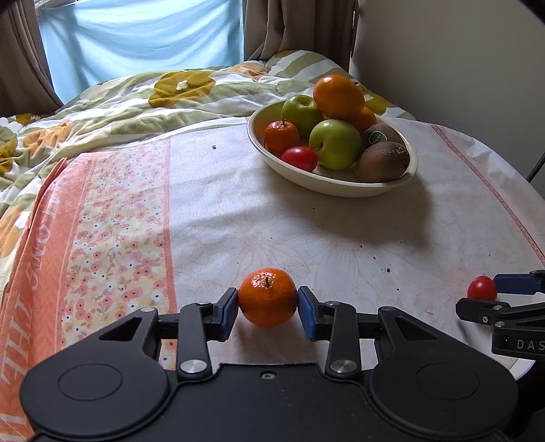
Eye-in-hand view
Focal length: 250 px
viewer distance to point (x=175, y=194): 239 mm
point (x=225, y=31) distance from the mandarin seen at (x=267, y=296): 1519 mm
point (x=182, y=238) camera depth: 205 mm
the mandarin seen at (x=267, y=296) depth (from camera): 133 mm
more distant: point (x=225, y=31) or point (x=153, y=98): point (x=225, y=31)
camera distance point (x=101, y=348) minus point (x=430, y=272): -131 mm
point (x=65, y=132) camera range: 647 mm
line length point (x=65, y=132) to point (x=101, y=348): 994 mm
